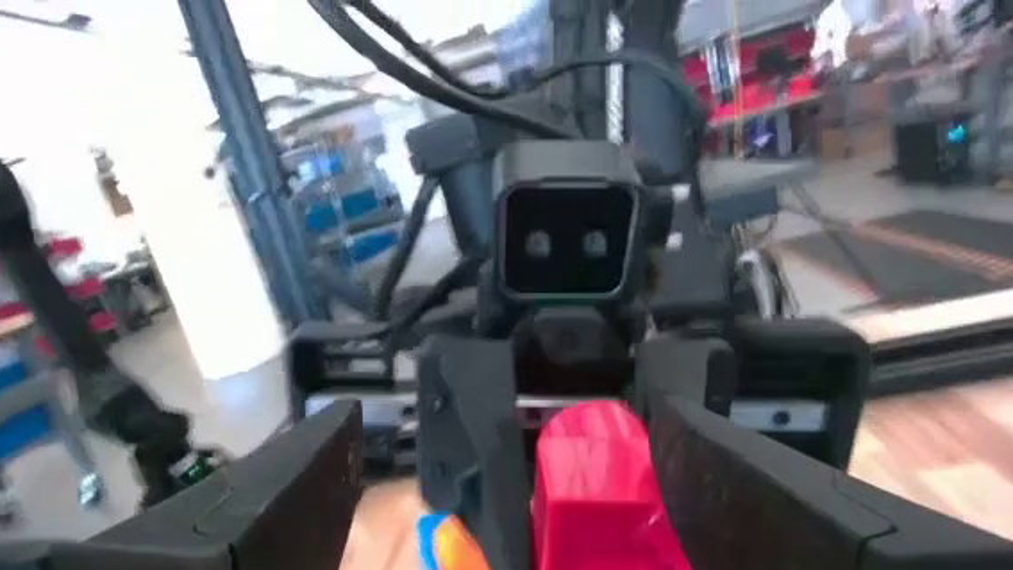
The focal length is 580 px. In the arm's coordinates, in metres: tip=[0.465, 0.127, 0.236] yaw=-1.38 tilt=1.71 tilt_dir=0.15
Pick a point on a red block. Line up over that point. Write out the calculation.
Red block: pixel (608, 510)
Spot straight below the gripper: (544, 537)
Gap right in the image ≈ 0.013 m
Gap up in the image ≈ -0.006 m, after correcting for the viewing angle (in raw pixels, the point is above the landing spot)
Image right, in the arm's axes = (cos(yaw), sin(yaw)) = (cos(-1.38), sin(-1.38)) = (0.190, -0.982)
Image up, in the arm's axes = (-sin(yaw), cos(yaw)) = (0.982, 0.190)
Move = gap right × image right + gap up × image up = 0.013 × (0.190, -0.982) + (-0.006) × (0.982, 0.190) = (-0.003, -0.014) m
New position = tip + move = (0.465, 0.127) + (-0.003, -0.014) = (0.462, 0.113) m
Distance to move = √((-0.003)² + (-0.014)²) = 0.014 m
Already lined up (within 0.02 m)? 0.014 < 0.02, so yes
